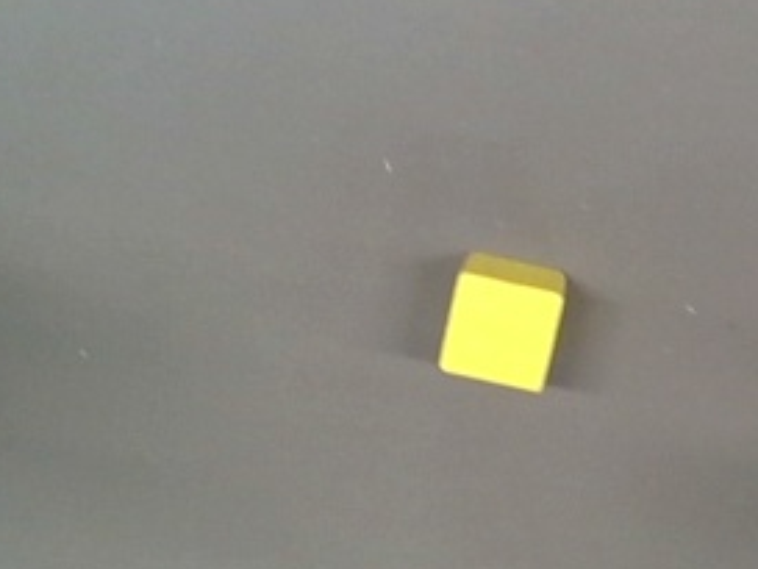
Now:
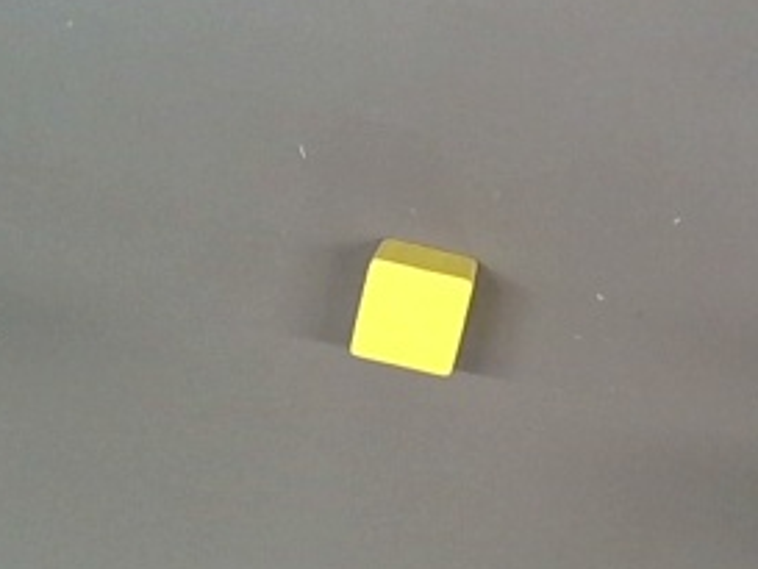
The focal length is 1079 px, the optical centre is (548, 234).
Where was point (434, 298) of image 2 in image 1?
[524, 312]
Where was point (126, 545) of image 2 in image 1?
[218, 561]
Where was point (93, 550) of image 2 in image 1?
[187, 565]
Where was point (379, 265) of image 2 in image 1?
[467, 279]
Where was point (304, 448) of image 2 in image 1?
[392, 464]
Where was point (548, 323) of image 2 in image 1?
[638, 336]
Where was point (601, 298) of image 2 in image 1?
[692, 310]
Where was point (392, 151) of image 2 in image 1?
[479, 163]
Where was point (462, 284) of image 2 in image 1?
[552, 298]
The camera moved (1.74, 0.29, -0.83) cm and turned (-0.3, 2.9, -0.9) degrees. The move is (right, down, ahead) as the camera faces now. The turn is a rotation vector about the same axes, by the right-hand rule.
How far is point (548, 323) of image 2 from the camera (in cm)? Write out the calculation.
Match in image 1: (638, 336)
Lens distortion: small
Without the rotation = (638, 336) rotated by (0.3, -2.9, 0.9) degrees = (582, 331)
Shift in x = 582 - 548 = 34 px
Pixels from centre = 582 - 548 = 34 px
Depth = (focal length * move right - pixels from centre * move ahead) / shift = (1079 * 1.74 - 34 * (-0.83)) / 34 = (1877.46 - (-28.22)) / 34 = 1905.68 / 34 = 56.0 cm
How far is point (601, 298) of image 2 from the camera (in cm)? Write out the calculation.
Match in image 1: (692, 310)
Lens distortion: small
Without the rotation = (692, 310) rotated by (0.3, -2.9, 0.9) degrees = (636, 306)
Shift in x = 636 - 601 = 35 px
Pixels from centre = 636 - 548 = 88 px
Depth = (focal length * move right - pixels from centre * move ahead) / shift = (1079 * 1.74 - 88 * (-0.83)) / 35 = (1877.46 - (-73.04)) / 35 = 1950.5 / 35 = 55.7 cm
